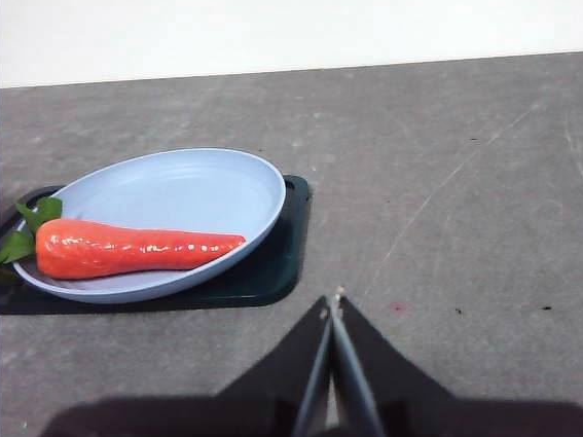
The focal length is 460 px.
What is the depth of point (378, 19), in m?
0.694
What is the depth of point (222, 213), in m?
0.380
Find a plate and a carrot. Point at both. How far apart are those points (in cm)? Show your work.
Plate: pixel (202, 189), depth: about 41.1 cm
Carrot: pixel (75, 248), depth: about 30.3 cm
Offset in the image plane: about 6.8 cm
Depth offset = 41.1 - 30.3 = 10.8 cm
Distance = sqrt(offset in the image plane^2 + depth offset^2) = sqrt(6.8^2 + 10.8^2) = 12.8 cm
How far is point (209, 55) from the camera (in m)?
0.730
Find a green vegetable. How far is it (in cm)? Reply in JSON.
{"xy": [19, 246], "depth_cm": 31.3}
